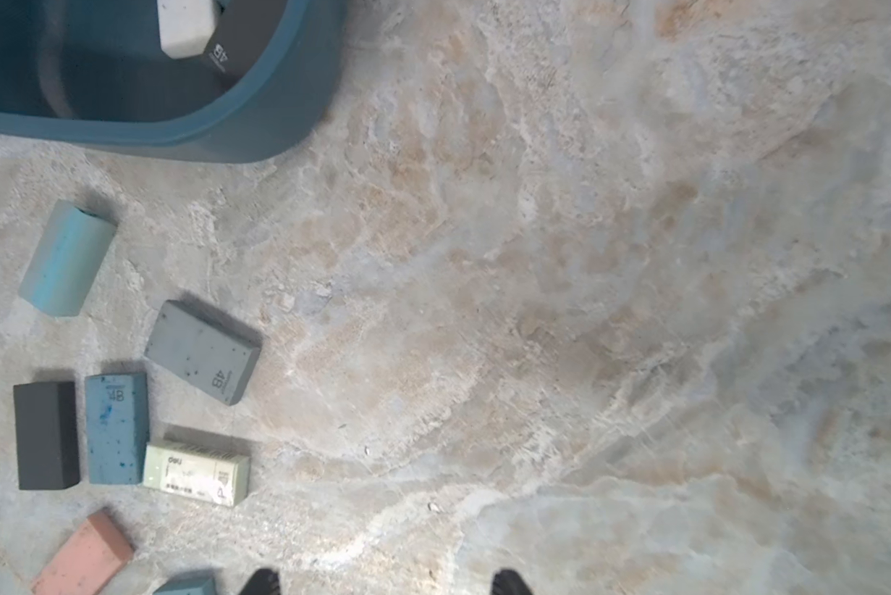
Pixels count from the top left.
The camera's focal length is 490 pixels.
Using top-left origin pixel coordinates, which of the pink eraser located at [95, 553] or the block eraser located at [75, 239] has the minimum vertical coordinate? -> The block eraser
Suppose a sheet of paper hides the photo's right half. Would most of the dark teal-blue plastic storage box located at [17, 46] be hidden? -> No
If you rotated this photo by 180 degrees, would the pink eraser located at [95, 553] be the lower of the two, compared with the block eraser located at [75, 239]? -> No
